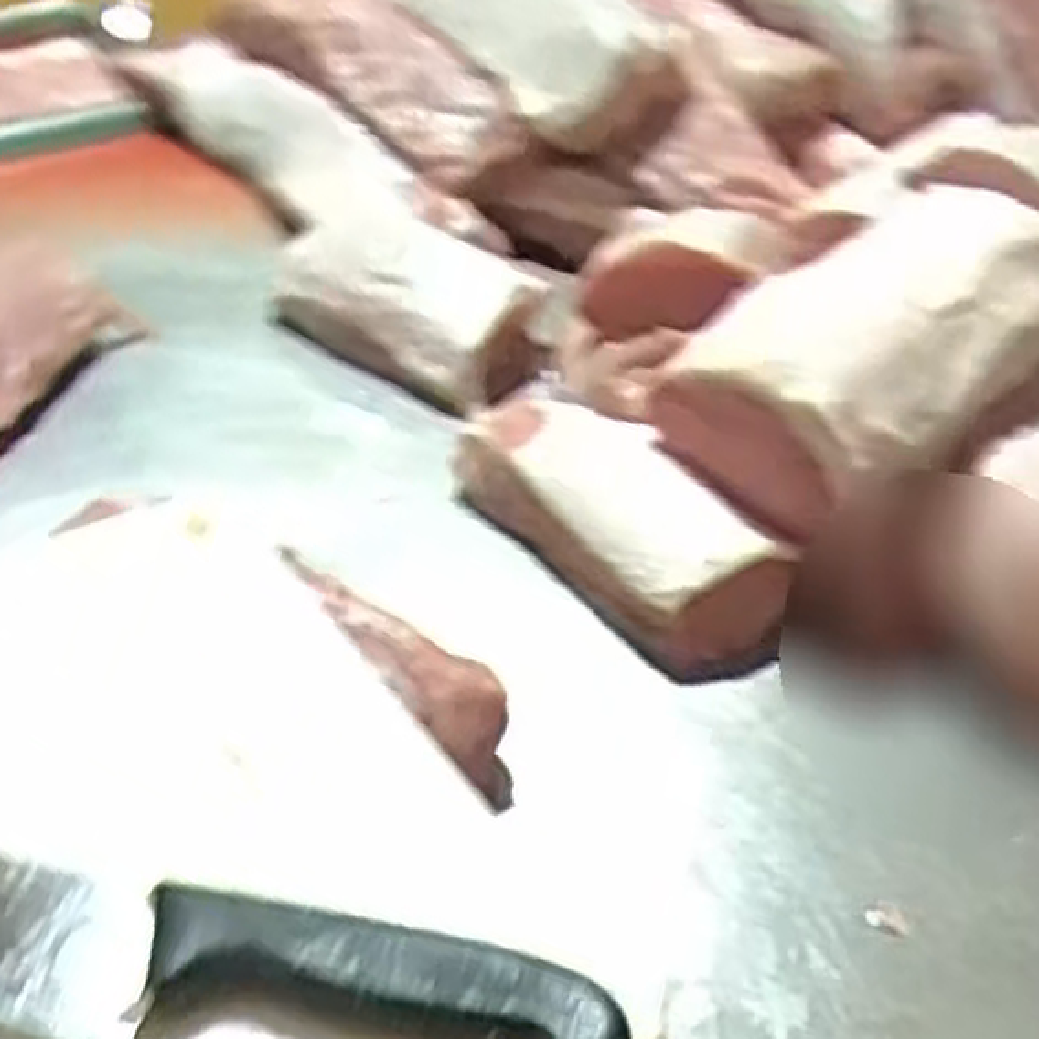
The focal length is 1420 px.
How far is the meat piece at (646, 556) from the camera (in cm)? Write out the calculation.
Edges: (484, 410), (777, 655)
Actual size ≈ 21.4 cm
Size in the image = √((777 - 484)² + (655 - 410)²) = 382 px
Distance from the camera = focal length · actual size / size in the image = 1420 · 21.4 / 382 = 79.5 cm
